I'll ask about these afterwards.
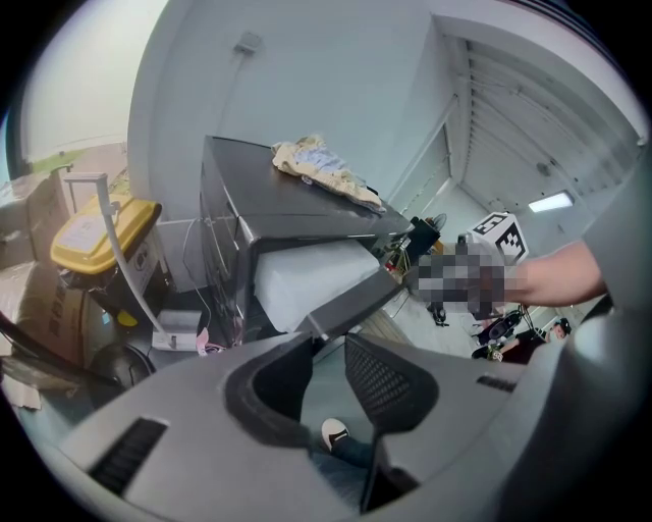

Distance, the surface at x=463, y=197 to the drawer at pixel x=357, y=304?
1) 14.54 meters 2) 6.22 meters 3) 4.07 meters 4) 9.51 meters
2
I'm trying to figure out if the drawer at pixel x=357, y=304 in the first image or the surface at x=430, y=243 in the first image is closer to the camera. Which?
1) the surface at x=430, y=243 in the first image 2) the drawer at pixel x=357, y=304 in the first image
2
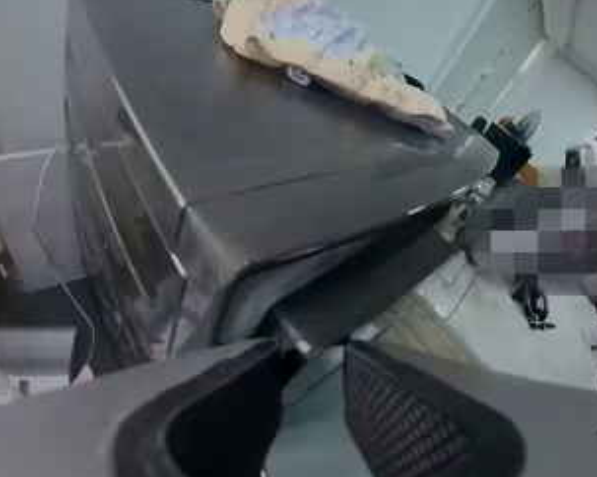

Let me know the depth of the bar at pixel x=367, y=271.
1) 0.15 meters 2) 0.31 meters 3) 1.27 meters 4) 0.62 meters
1
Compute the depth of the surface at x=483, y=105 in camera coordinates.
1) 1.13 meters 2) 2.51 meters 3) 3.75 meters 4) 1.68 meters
3
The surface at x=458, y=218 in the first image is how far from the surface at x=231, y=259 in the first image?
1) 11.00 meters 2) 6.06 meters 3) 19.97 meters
2
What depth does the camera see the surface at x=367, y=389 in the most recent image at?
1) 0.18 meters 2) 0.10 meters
2
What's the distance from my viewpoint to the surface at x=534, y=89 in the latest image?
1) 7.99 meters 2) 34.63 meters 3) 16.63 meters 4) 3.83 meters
4
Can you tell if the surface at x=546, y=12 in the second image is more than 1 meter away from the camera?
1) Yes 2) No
1
